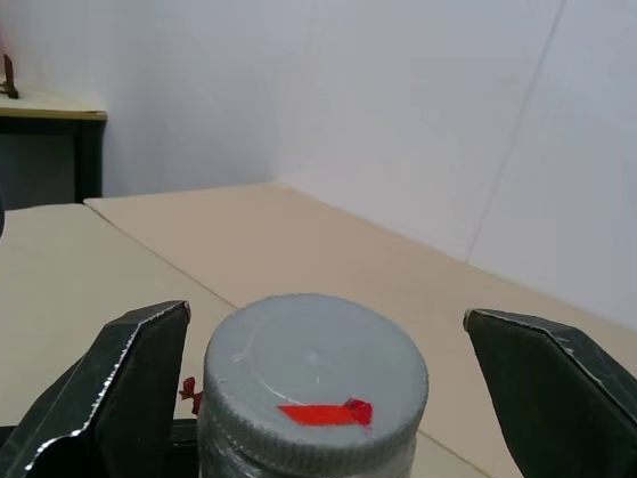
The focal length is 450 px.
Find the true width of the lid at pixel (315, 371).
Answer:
3.9 centimetres
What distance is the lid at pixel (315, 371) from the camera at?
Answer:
7.9 centimetres
